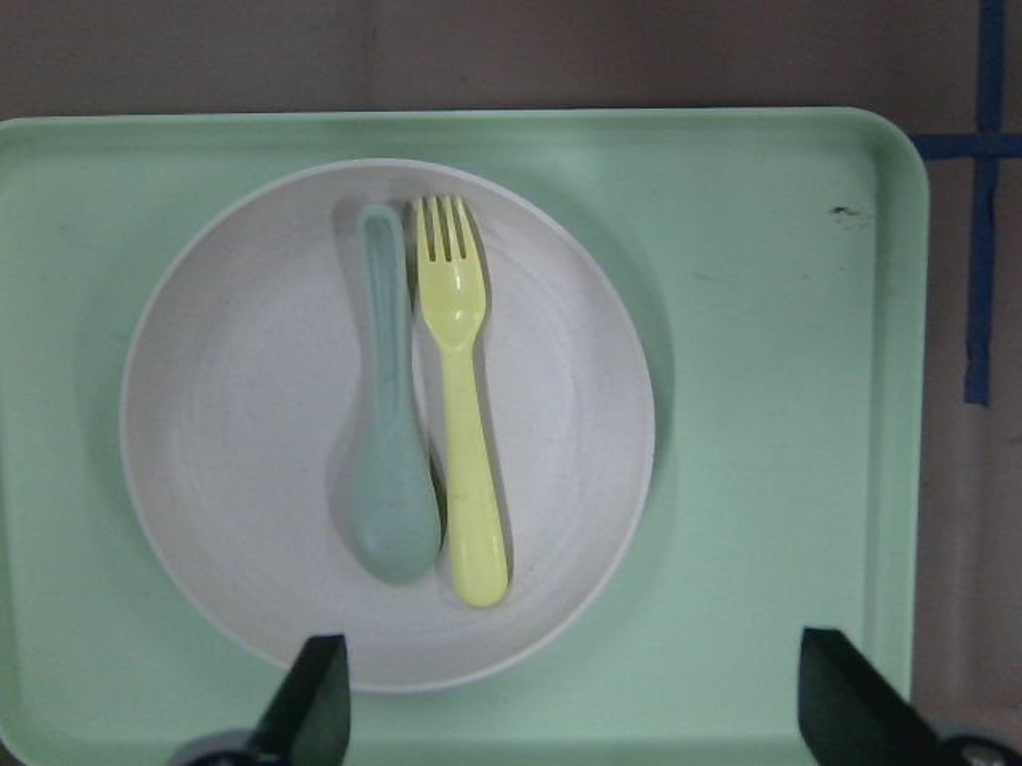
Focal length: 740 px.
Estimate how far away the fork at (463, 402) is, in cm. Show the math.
Actual size: about 16.0 cm
Edges: (443, 197), (484, 605)
Size in pixels = sqrt((484 - 443)^2 + (605 - 197)^2) = 410 px
Distance from the camera = focal length * actual size / size in pixels = 740 * 16.0 / 410 = 28.9 cm
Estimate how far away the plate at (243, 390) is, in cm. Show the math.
Actual size: about 19.9 cm
Edges: (133, 342), (642, 504)
Size in pixels = sqrt((642 - 133)^2 + (504 - 342)^2) = 534 px
Distance from the camera = focal length * actual size / size in pixels = 740 * 19.9 / 534 = 27.6 cm
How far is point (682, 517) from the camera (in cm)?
30.2
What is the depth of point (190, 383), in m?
0.288
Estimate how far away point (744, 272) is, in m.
0.293
